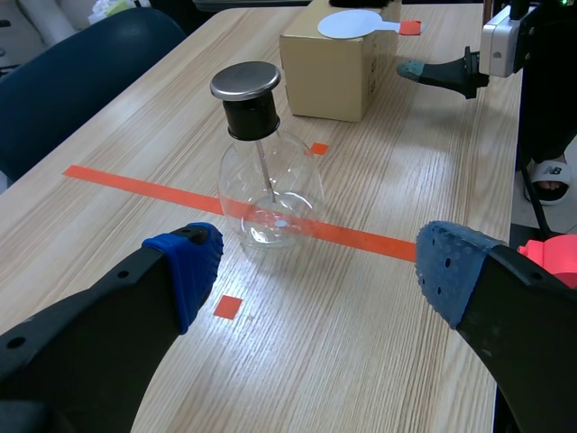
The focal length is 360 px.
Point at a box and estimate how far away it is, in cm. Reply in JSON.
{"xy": [334, 76], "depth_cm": 40.6}
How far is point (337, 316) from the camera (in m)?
0.285
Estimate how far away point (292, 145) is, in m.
0.291
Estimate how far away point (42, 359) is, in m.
0.062
